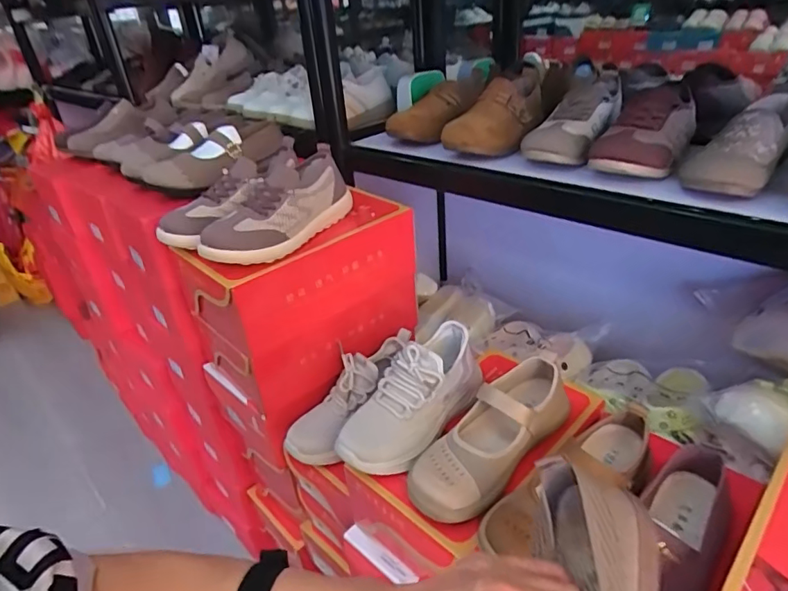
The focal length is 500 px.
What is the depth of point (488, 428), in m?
0.552
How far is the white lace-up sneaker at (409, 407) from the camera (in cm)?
63.4
